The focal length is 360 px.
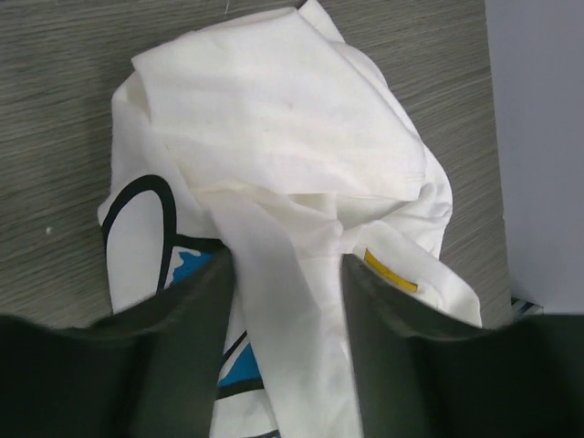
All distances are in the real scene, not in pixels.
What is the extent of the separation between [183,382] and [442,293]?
20.7 centimetres

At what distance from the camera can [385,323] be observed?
0.077 metres

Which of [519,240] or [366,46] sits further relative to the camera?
[519,240]

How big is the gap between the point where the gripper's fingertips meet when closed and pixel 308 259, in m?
0.026

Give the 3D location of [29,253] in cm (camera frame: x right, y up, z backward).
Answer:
(-13.2, -1.7, -17.7)

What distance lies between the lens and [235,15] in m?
0.210

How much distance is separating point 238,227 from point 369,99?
0.121 meters

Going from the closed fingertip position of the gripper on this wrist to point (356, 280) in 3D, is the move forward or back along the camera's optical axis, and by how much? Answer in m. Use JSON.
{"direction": "back", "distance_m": 0.039}

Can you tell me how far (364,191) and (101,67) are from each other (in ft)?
0.551

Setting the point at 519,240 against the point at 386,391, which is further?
the point at 519,240

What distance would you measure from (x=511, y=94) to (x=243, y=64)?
1.004 ft

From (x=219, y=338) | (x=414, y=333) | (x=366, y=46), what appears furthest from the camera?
(x=366, y=46)

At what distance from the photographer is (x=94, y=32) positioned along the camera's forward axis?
0.582 feet

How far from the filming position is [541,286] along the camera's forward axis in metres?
0.407

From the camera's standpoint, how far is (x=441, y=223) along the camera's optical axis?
294 mm

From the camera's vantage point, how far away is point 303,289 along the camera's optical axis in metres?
0.141

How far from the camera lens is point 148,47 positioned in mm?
190

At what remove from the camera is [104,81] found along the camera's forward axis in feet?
0.599

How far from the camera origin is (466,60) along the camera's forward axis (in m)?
0.314

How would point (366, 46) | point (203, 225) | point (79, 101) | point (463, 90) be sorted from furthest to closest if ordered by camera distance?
point (463, 90) → point (366, 46) → point (79, 101) → point (203, 225)

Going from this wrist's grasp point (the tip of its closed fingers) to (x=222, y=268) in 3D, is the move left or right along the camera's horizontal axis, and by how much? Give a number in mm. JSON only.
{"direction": "left", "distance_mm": 21}

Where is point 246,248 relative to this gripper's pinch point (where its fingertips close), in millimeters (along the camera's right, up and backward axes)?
(-15, 6, 11)

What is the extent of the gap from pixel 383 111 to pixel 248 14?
0.101m

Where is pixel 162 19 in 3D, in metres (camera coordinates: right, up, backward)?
(-0.071, 0.108, -0.192)

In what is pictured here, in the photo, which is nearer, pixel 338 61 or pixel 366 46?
pixel 338 61

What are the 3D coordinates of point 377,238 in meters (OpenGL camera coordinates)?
(0.056, -0.013, -0.237)

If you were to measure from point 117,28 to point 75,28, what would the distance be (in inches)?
0.75
